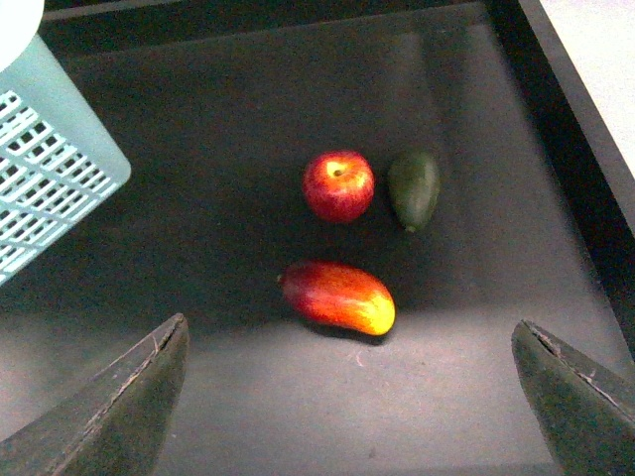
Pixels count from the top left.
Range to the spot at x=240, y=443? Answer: Roughly 0.359 m.
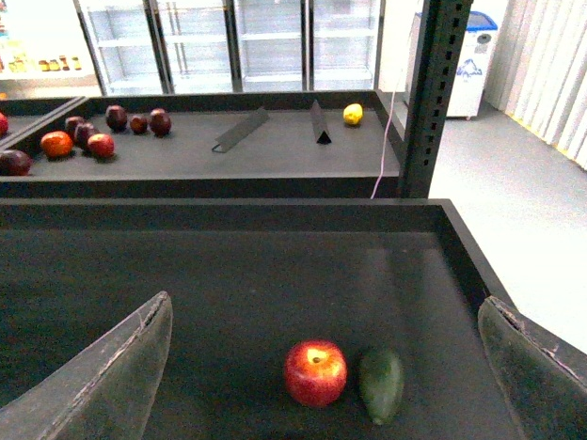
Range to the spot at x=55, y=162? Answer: Roughly 1.132 m.
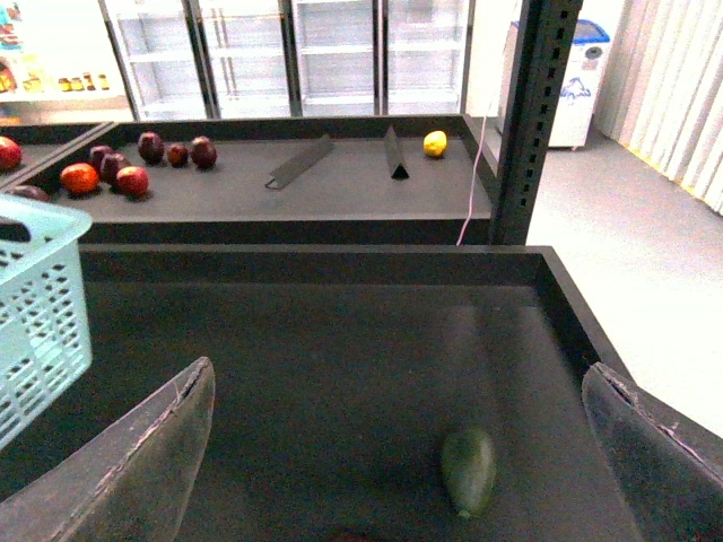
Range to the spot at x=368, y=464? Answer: Roughly 0.506 m.
